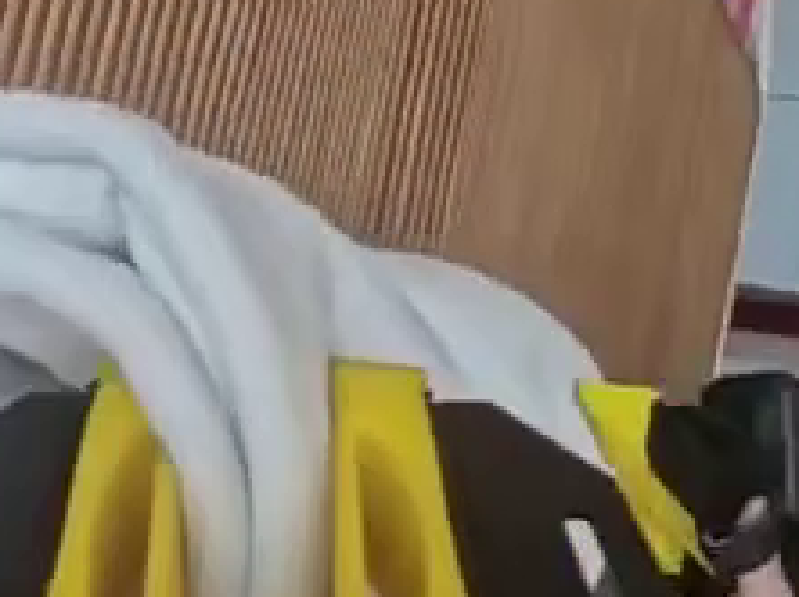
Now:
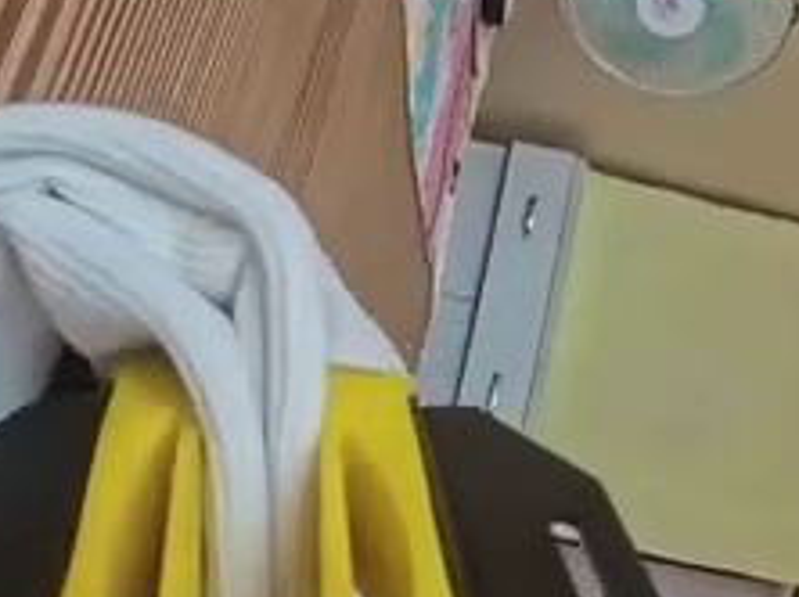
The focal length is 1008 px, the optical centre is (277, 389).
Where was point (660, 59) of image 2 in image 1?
out of view
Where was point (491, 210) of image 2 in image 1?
out of view
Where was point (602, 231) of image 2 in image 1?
out of view
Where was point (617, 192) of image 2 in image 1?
out of view
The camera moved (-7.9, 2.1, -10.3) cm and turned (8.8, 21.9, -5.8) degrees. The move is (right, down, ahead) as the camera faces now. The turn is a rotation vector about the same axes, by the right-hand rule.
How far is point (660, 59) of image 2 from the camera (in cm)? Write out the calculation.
Same point in image 1: out of view, so can't triangulate
Depth by eye ≈ 145.9 cm
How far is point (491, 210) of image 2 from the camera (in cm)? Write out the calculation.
Same point in image 1: out of view, so can't triangulate
Depth by eye ≈ 258.0 cm
